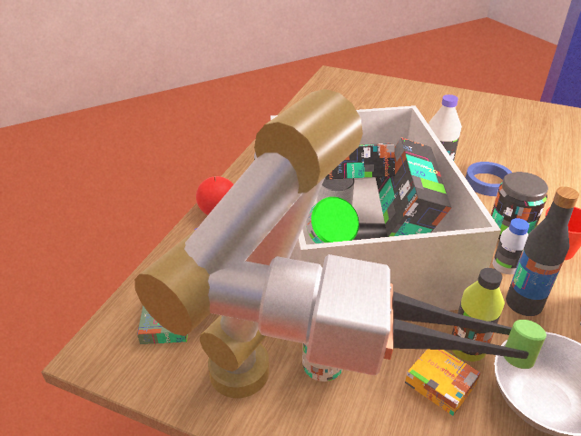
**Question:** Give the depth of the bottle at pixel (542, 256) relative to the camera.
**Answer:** Somewhere near 81 centimeters.

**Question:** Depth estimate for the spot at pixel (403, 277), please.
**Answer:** It's 83 centimeters away.

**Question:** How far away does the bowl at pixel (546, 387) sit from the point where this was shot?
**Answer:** Depth: 78 centimeters.

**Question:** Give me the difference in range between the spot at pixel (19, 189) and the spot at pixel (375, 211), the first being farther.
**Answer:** My estimate is 138 centimeters.

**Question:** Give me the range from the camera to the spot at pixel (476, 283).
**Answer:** Maybe 76 centimeters.

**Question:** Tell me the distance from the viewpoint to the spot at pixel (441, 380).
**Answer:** 76 centimeters, roughly.

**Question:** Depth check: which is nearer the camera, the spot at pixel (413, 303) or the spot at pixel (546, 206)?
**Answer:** The spot at pixel (413, 303), it seems.

